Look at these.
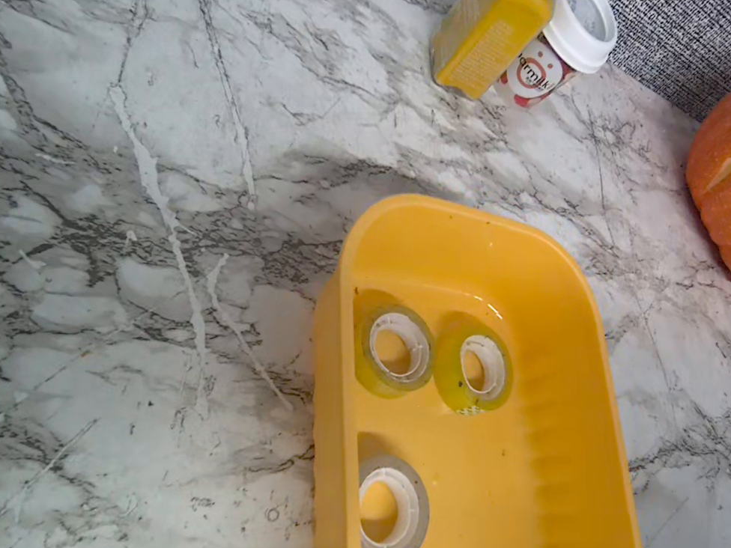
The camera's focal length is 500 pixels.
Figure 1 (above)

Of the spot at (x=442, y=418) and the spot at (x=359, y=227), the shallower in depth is the spot at (x=359, y=227).
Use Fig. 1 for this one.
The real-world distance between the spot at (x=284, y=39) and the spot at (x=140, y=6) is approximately 76 mm.
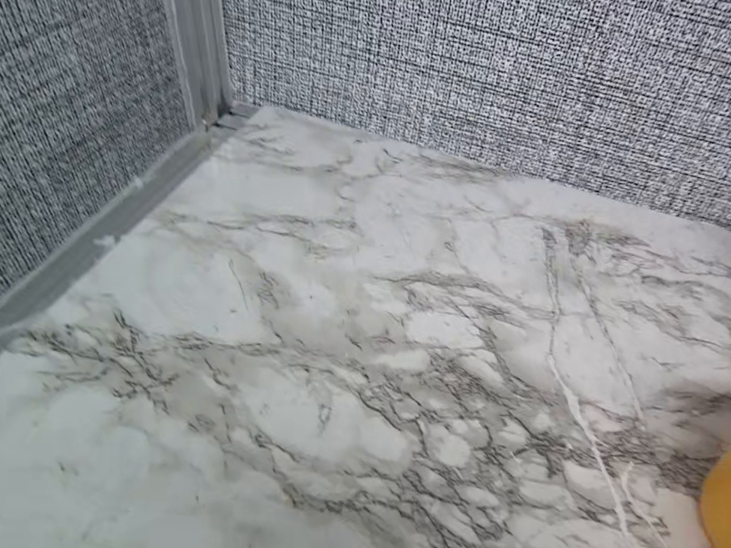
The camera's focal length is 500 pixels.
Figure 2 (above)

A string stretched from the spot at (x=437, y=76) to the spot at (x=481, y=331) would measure 290 mm.
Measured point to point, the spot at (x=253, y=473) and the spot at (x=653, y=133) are 477 mm apart.
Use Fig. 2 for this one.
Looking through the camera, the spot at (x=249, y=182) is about 473 mm away.
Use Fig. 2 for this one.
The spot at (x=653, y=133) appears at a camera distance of 497 mm.
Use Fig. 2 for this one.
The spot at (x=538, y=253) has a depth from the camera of 434 mm.
